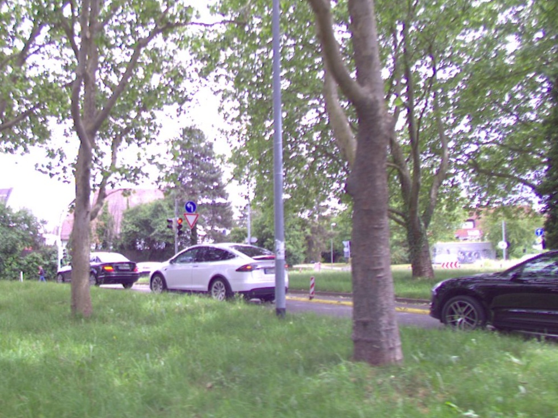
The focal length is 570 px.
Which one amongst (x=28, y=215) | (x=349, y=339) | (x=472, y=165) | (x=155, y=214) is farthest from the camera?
(x=155, y=214)

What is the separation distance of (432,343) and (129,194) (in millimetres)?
7837

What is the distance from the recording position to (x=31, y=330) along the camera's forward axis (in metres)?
9.36

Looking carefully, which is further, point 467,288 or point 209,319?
point 467,288

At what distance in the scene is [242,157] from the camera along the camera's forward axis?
80.6 ft

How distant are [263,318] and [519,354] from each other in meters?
4.21

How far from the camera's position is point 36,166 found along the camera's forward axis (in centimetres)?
1194

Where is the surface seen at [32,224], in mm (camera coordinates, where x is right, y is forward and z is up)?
(-21510, 46929, -1265)

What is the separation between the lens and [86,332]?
28.2 ft

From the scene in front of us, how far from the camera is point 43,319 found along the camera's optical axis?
10213mm

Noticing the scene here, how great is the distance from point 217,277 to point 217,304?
3225 mm

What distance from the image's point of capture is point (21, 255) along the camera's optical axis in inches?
1821

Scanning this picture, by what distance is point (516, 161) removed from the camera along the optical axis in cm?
2932

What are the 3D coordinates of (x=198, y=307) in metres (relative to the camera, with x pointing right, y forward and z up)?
(-1.67, 11.57, -1.97)

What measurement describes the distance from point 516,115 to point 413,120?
15.4ft

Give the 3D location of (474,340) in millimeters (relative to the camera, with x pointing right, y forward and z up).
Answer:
(2627, 8249, -1777)

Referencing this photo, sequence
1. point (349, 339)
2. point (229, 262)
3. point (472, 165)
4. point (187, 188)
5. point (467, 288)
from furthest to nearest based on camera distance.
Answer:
point (187, 188) → point (472, 165) → point (229, 262) → point (467, 288) → point (349, 339)

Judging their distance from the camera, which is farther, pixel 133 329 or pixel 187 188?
pixel 187 188

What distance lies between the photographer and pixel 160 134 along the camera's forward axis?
14657 mm

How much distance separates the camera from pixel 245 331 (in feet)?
30.6

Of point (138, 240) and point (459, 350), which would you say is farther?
point (138, 240)

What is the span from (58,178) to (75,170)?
1.39 ft

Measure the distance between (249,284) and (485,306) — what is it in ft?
19.9
